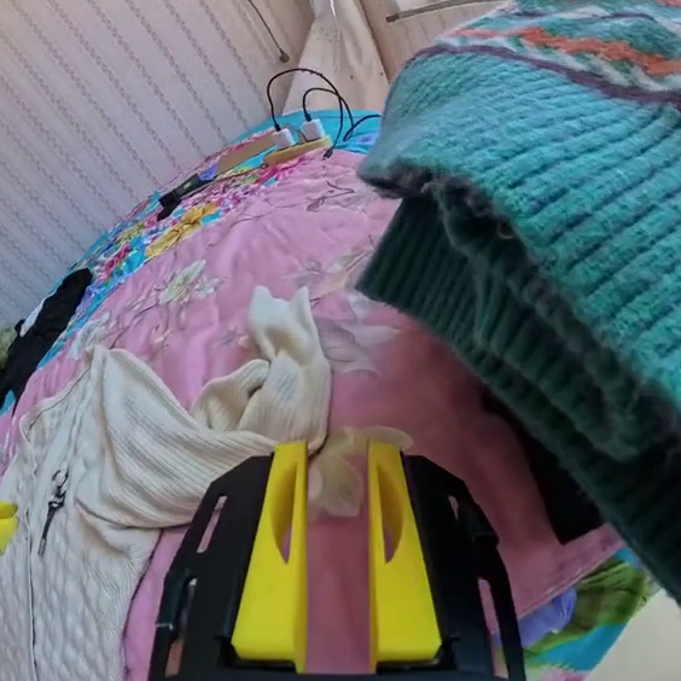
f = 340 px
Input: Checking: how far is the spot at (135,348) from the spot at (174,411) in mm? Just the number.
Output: 236
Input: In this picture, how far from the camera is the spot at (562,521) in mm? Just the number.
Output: 134
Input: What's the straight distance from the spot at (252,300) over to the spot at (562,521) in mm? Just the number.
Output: 375
